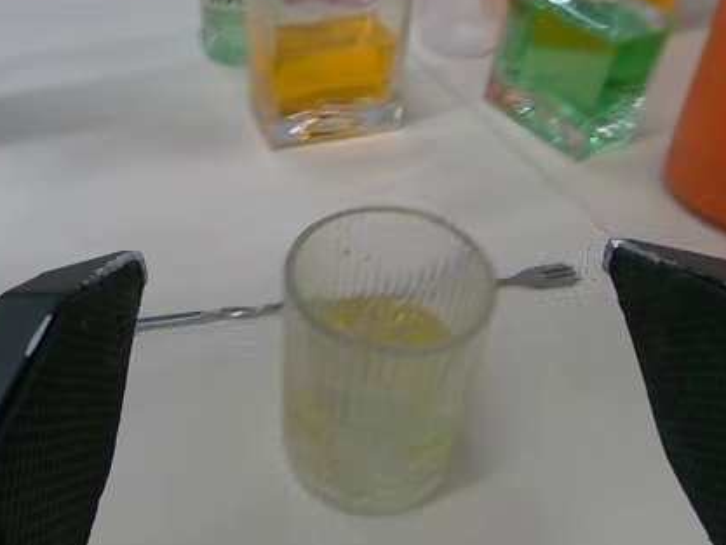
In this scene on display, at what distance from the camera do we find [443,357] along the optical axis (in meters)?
0.208

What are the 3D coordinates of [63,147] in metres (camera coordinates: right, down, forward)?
(-0.189, -0.078, 0.410)

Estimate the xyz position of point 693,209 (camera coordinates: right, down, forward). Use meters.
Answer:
(0.190, -0.037, 0.404)

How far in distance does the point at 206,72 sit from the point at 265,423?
0.304 meters

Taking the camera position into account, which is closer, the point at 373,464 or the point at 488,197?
the point at 373,464

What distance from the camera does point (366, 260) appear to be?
25.0cm

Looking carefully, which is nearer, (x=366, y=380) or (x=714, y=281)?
(x=714, y=281)

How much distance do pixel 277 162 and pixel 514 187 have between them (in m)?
0.147

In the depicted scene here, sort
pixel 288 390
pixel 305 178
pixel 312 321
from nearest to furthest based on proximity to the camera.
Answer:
pixel 312 321, pixel 288 390, pixel 305 178

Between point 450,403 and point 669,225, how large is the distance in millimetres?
238

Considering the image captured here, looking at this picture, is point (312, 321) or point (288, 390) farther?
point (288, 390)

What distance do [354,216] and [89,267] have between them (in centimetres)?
16.0

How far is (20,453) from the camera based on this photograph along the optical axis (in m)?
0.062

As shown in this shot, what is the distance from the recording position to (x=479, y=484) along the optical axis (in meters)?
0.277

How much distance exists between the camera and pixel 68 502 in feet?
0.240

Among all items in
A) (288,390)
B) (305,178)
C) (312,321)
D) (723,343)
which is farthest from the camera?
(305,178)

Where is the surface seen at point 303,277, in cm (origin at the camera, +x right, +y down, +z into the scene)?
(-2.1, 0.2, 23.1)

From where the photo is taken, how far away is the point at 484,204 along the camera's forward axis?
40.6cm

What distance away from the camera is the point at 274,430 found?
0.932ft

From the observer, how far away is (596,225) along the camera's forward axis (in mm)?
400

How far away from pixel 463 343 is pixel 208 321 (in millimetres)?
153

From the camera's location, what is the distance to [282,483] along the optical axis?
26.9cm

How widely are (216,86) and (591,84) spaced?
0.253m
